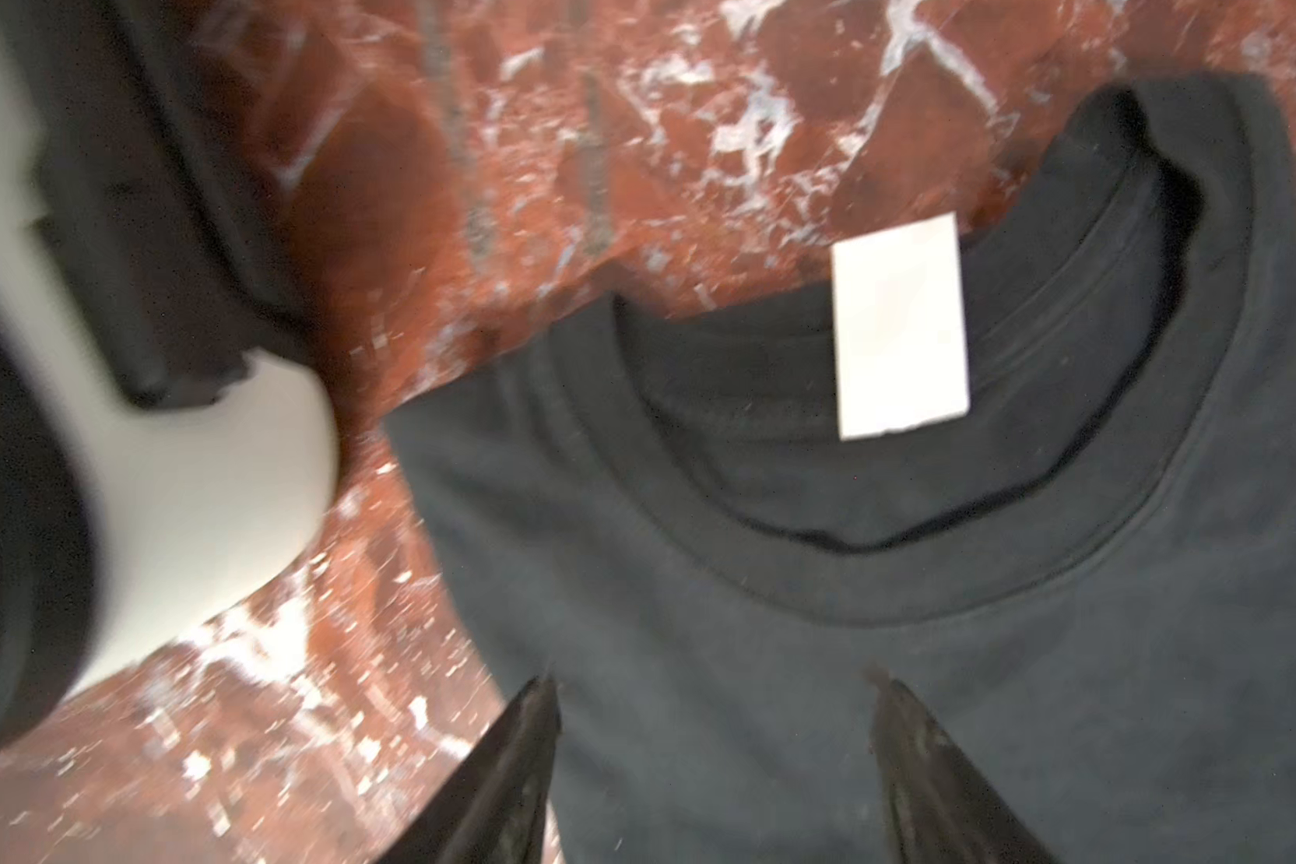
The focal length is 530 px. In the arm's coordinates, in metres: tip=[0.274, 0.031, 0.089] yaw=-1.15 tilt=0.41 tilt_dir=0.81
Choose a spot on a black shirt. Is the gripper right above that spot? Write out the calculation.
Black shirt: at (865, 654)
Spot straight below the gripper: (735, 570)
Gap right in the picture ≈ 0.038 m
Gap up in the picture ≈ -0.023 m
Picture right, in the arm's axes = (cos(yaw), sin(yaw)) = (cos(-1.15), sin(-1.15)) = (0.408, -0.913)
Picture up, in the arm's axes = (-sin(yaw), cos(yaw)) = (0.913, 0.408)
Move = gap right × picture right + gap up × picture up = 0.038 × (0.408, -0.913) + (-0.023) × (0.913, 0.408) = (-0.005, -0.044) m
Goal = tip + move = (0.274, 0.031) + (-0.005, -0.044) = (0.269, -0.013) m
Length of the move = √((-0.005)² + (-0.044)²) = 0.044 m
Lined up (within 0.02 m)? 0.044 ≥ 0.02, so no
